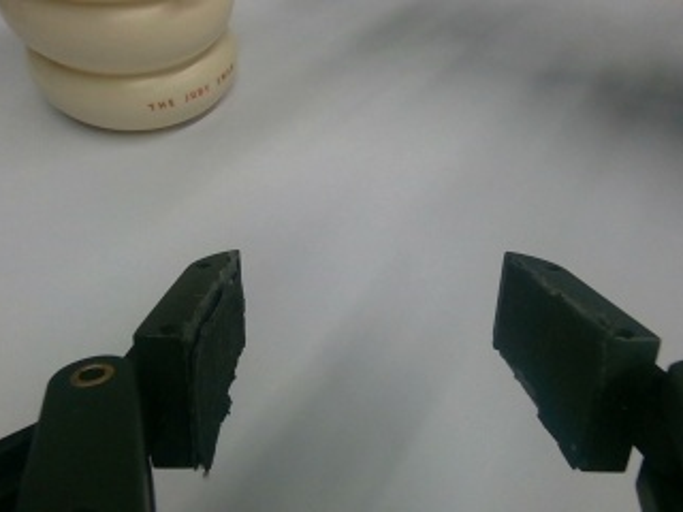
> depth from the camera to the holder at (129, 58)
About 20 centimeters.
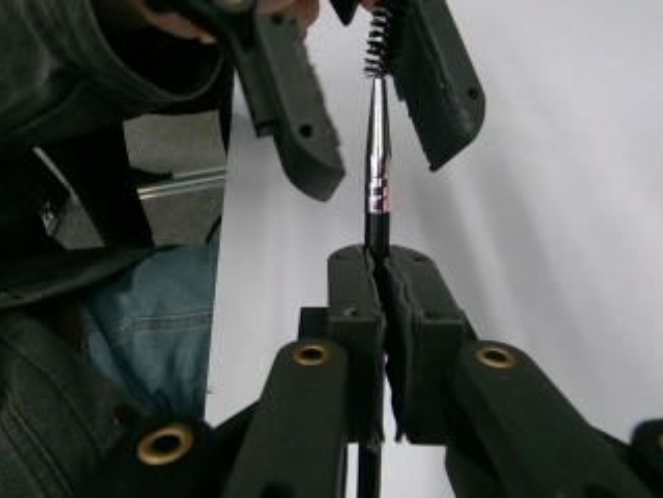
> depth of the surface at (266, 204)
About 28 centimeters.
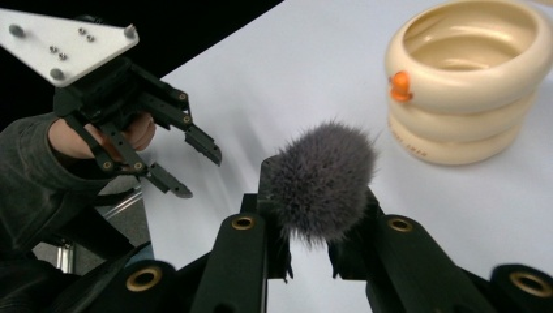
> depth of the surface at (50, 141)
About 29 centimeters.
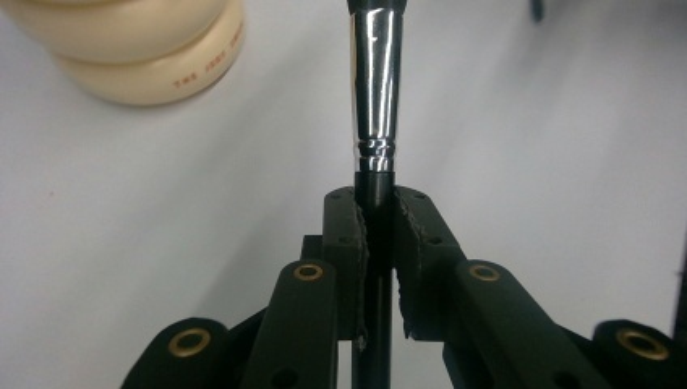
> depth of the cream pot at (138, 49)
About 16 centimeters.
